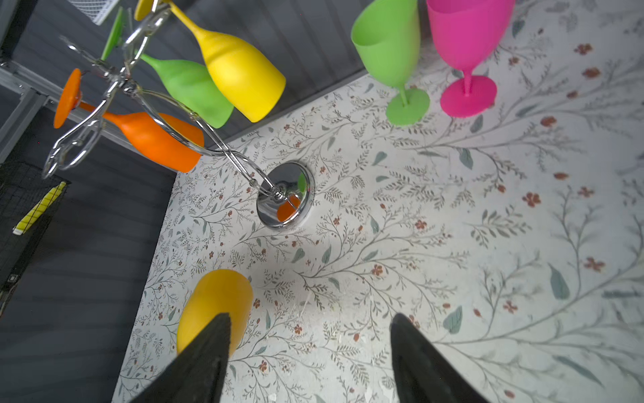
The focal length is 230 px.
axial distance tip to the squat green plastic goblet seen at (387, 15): 329 mm.
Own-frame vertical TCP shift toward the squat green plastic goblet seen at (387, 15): Up.
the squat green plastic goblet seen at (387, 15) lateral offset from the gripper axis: Right by 115 mm.
